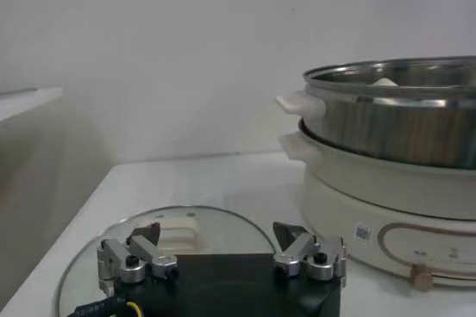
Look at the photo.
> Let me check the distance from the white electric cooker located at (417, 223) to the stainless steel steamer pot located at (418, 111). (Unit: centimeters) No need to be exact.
Straight line: 12 centimeters.
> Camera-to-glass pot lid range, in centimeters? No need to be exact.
It's roughly 36 centimeters from the lens.
